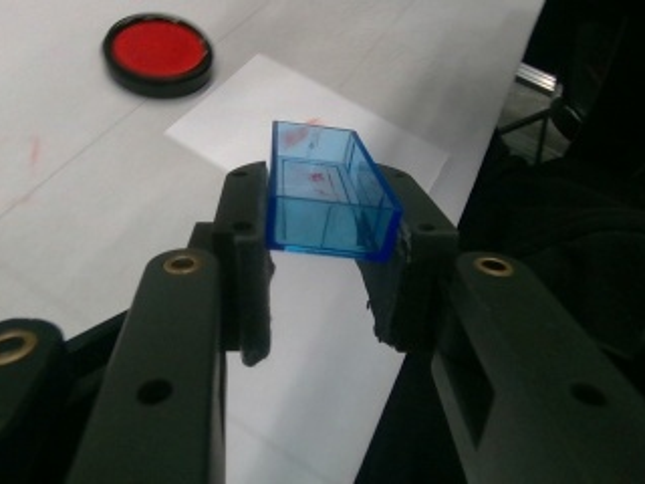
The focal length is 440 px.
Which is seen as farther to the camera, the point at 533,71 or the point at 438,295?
the point at 533,71

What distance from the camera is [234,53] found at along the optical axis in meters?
0.301

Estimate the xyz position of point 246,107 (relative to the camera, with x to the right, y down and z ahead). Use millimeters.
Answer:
(-49, -85, 275)

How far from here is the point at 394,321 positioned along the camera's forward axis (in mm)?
94

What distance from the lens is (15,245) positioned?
19.1 centimetres

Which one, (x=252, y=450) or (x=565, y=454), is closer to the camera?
(x=565, y=454)

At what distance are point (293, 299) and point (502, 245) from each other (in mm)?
145

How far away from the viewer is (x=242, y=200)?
0.097 meters

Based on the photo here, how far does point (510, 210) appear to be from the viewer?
0.310 meters

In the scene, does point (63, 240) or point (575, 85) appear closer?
point (63, 240)

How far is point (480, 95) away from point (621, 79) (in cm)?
18.1

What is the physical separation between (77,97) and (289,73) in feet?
0.452

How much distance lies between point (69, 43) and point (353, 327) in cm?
25.3

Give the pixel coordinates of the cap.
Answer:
(321, 192)

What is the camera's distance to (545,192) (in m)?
0.322

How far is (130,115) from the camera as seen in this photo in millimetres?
249

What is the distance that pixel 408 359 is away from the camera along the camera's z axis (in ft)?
0.748

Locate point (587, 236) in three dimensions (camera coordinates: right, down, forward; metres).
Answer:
(0.143, -0.003, 0.249)
